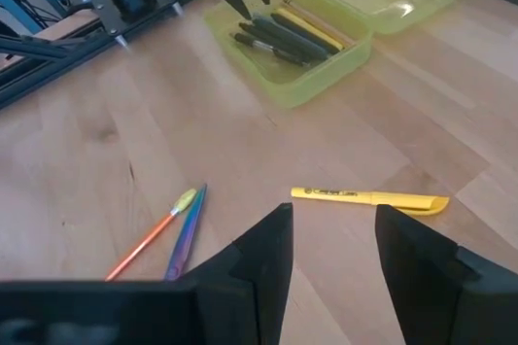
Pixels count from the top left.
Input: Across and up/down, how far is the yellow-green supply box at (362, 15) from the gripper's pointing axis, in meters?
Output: Right by 0.059 m, then up by 0.098 m.
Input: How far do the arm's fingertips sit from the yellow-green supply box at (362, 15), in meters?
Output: 0.363 m.
